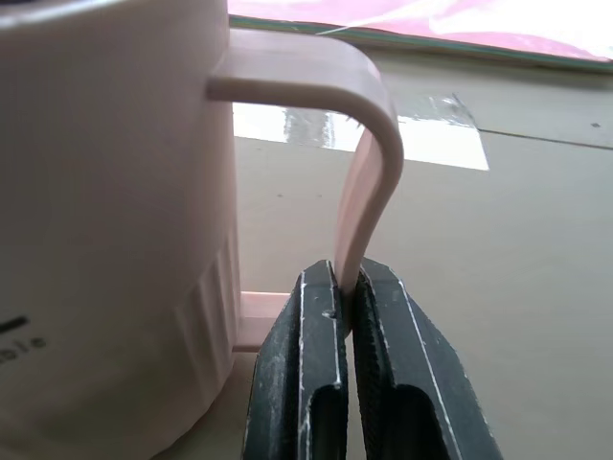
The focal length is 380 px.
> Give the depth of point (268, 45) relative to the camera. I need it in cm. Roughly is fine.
7
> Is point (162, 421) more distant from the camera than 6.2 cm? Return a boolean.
true
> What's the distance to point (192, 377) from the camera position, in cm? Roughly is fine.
9
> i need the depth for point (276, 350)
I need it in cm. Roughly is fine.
7
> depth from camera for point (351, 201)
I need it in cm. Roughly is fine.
7
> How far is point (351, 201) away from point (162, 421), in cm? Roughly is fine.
7
